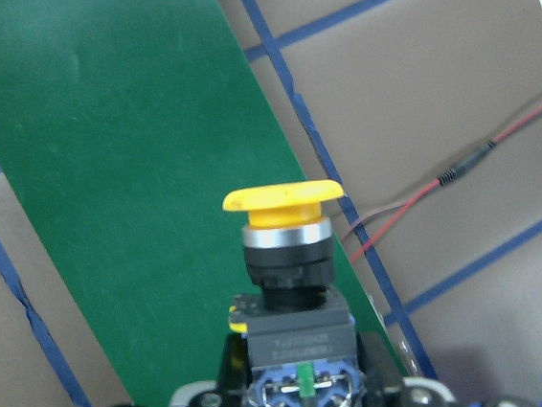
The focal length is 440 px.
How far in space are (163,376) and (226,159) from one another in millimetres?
127

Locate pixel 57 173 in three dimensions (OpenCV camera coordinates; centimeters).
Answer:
(-11.4, -1.6, 23.8)

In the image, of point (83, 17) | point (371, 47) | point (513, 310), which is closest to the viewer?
point (83, 17)

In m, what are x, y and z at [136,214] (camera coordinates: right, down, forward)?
(-0.075, 0.006, 0.246)

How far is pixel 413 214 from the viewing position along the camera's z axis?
1.162 feet

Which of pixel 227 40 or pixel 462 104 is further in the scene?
pixel 462 104

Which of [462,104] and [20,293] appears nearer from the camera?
[20,293]

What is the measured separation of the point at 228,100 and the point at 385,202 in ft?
0.526

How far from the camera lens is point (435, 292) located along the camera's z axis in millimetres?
358

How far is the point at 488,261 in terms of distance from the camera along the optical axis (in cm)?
36.6

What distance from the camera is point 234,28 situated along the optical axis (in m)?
0.329

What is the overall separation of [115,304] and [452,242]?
262 mm

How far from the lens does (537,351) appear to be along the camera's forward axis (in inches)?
14.74

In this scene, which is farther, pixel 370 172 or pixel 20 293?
pixel 370 172

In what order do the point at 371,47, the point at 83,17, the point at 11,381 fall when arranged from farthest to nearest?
the point at 371,47 > the point at 11,381 > the point at 83,17

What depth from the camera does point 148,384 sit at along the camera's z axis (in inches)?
9.68

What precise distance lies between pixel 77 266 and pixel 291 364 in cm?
15.0

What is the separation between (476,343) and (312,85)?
0.248 metres

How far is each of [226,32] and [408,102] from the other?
0.169 m

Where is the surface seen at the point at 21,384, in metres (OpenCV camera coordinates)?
(-0.169, 0.123, 0.302)

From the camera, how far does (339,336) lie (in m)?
0.140

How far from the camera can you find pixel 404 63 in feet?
1.156

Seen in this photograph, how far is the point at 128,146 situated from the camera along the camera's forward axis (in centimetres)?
24.5
